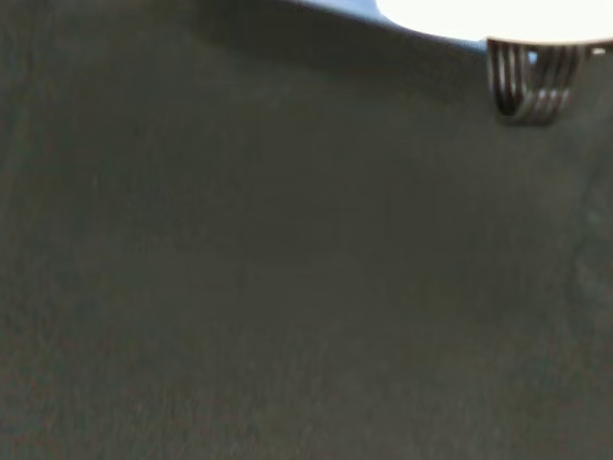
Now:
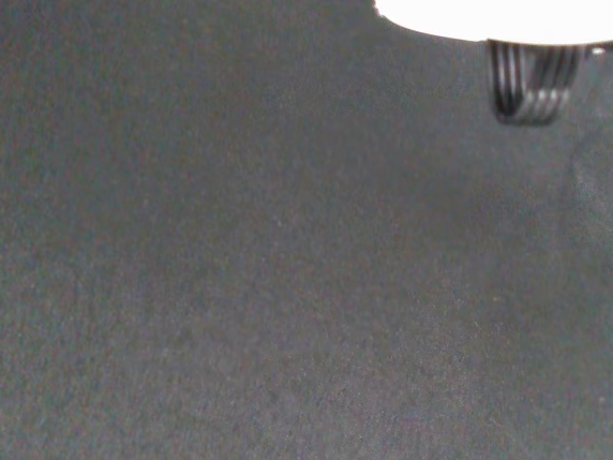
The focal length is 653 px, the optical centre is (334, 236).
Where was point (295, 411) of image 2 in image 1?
out of view
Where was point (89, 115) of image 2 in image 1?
[169, 253]
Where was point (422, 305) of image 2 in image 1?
[454, 395]
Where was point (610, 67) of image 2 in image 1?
[598, 179]
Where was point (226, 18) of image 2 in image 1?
[273, 168]
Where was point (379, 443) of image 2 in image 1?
out of view
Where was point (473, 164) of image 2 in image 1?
[486, 269]
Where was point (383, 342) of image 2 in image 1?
[421, 431]
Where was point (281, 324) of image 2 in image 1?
[331, 418]
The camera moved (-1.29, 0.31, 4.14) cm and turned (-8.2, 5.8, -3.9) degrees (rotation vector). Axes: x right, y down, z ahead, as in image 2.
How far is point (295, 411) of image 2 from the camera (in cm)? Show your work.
Match in image 1: out of view, so can't triangulate
Depth: about 22.0 cm
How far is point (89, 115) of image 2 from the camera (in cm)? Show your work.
Match in image 1: (169, 253)
Lens distortion: small
With the camera's turn undone = (169, 253) rotated by (8.2, -5.8, 3.9) degrees = (97, 144)
Disparity in y = 144 - 115 = 29 px
Pixels from centre = 144 - 236 = -92 px
Depth = (focal length * move down - pixels from centre * move ahead) / disparity = (653 * 0.31 - (-92) * 4.14) / 29 = (202.43 - (-380.88)) / 29 = 583.31 / 29 = 20.1 cm
